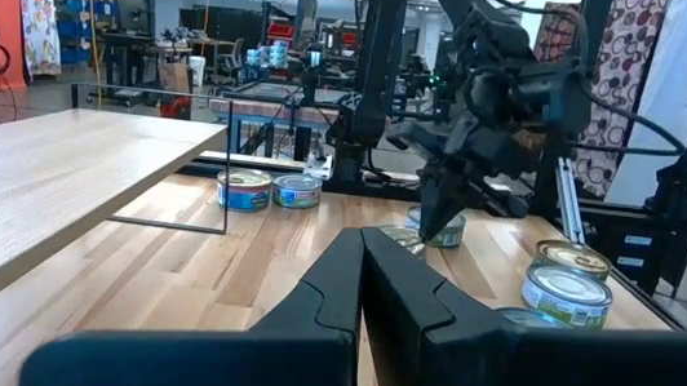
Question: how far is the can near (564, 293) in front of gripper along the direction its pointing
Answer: About 269 mm along the axis.

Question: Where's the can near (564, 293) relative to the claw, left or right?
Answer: Right!

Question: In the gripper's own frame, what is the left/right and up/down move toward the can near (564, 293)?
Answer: Go 238 mm right and 208 mm down.

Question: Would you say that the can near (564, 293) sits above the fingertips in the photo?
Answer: No.

